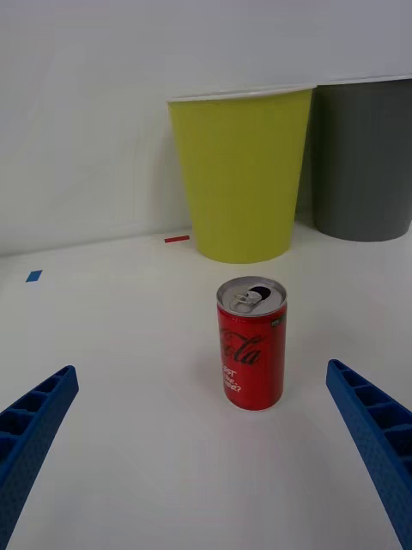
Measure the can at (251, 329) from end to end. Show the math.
Actual size ≈ 11.1 cm
Edge pixels: (251, 276), (251, 410)
Size in the image = 410 - 276 = 134 px
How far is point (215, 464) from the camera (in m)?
0.240
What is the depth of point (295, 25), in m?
0.524
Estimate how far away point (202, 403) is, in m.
0.292
